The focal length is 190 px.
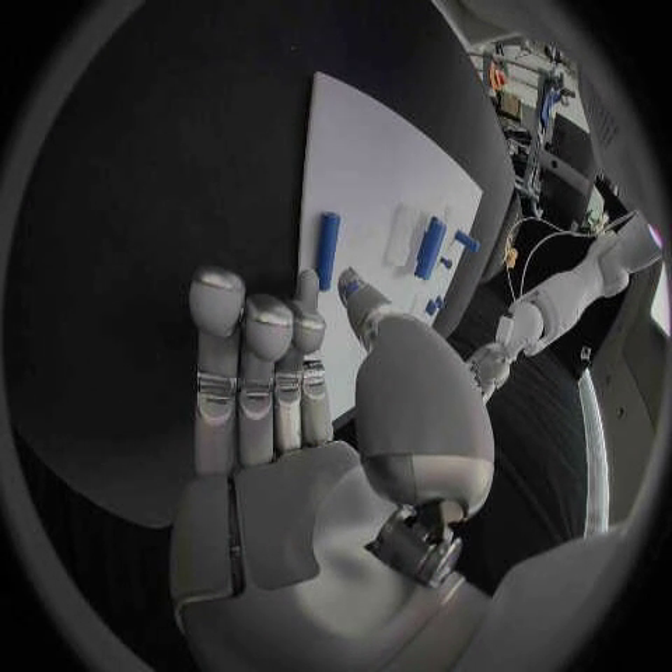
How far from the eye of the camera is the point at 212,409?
2.81 inches

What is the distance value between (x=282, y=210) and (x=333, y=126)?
0.061 meters

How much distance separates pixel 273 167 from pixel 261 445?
13.4 cm

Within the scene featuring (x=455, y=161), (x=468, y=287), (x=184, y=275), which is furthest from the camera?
(x=468, y=287)

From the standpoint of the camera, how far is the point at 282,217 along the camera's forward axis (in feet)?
0.407

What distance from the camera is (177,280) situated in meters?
0.102

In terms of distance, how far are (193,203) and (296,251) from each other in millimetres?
81

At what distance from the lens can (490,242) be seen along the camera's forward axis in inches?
18.87

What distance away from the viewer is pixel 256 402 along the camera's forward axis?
0.282 feet

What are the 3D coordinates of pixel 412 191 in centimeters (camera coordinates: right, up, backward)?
(8.7, 12.3, -16.7)

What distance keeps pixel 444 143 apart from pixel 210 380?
28.8cm

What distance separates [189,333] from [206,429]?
86 mm

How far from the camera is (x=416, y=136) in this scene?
0.436 feet

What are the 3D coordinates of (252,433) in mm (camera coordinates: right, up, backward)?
(-38, -39, -84)

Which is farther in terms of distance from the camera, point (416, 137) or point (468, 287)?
point (468, 287)

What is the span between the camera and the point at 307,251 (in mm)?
144

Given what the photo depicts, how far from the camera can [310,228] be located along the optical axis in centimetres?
13.5

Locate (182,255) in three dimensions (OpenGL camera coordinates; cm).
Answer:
(-9.7, 4.2, -9.7)

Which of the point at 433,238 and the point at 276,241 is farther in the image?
the point at 433,238

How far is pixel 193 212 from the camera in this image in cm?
8.9

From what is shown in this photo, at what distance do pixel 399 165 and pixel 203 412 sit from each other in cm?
20.9

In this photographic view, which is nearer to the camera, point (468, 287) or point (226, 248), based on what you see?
point (226, 248)

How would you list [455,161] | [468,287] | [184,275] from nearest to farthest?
[184,275] < [455,161] < [468,287]
